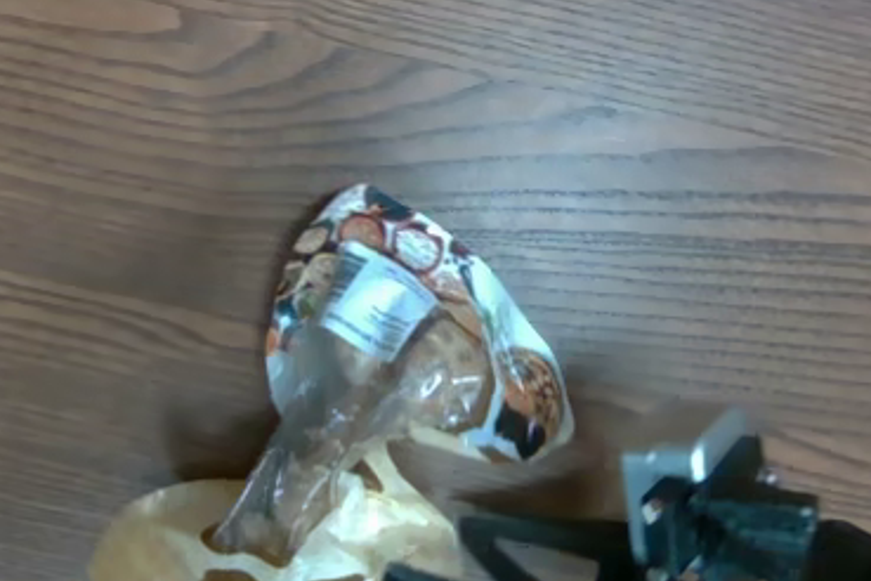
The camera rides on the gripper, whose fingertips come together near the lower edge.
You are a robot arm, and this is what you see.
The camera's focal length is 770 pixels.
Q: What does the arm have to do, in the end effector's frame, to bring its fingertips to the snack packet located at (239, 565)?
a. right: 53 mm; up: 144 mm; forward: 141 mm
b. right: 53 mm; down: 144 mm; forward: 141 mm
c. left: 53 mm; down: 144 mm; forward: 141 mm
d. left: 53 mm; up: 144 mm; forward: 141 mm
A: c. left: 53 mm; down: 144 mm; forward: 141 mm
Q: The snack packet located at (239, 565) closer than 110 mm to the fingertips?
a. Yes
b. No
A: b. No
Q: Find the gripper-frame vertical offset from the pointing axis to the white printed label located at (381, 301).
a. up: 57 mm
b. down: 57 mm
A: b. down: 57 mm
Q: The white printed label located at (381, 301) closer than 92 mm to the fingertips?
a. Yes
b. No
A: b. No
